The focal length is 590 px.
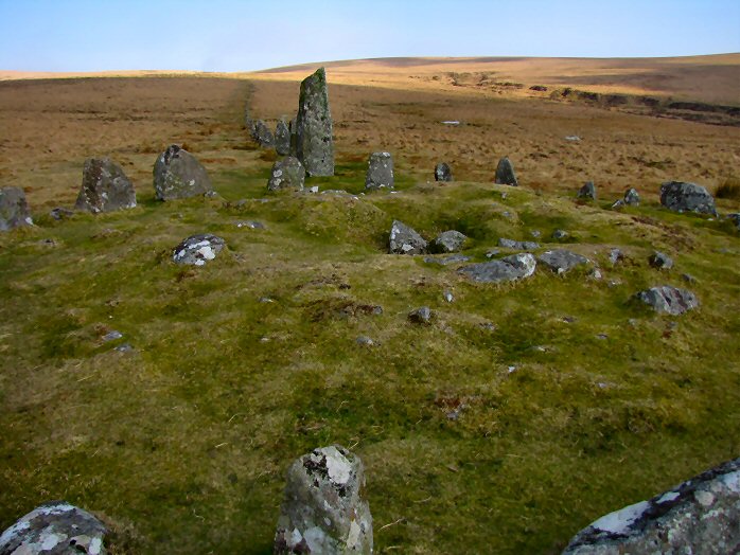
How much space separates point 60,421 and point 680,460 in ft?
32.6

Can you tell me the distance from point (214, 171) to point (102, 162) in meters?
10.2

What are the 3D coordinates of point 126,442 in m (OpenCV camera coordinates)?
(-3.82, 2.59, 9.20)

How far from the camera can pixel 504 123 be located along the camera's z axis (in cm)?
6066

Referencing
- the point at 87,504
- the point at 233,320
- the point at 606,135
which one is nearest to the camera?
the point at 87,504

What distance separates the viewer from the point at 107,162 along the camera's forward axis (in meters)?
21.9

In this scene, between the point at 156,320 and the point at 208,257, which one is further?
the point at 208,257

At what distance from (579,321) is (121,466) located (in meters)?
9.62

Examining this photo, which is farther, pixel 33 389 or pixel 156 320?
pixel 156 320

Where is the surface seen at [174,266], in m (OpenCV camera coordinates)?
(-5.20, -0.30, 15.54)

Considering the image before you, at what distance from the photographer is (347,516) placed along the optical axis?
615 centimetres

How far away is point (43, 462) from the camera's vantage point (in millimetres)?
8703

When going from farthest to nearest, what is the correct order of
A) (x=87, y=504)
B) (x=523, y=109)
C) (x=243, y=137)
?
(x=523, y=109) > (x=243, y=137) > (x=87, y=504)

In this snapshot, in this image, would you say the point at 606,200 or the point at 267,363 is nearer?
the point at 267,363

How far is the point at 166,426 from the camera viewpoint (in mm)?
9617

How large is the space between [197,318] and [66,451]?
4.65 meters

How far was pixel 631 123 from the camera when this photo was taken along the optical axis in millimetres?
63875

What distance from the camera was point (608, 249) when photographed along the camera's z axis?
1617 cm

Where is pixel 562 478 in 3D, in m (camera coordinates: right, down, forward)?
(2.81, 2.93, 8.53)

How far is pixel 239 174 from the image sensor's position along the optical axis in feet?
103

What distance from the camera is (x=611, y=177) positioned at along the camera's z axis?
34312 mm

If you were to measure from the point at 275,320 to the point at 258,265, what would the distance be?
11.0 feet

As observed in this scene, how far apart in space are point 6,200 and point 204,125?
35.4m
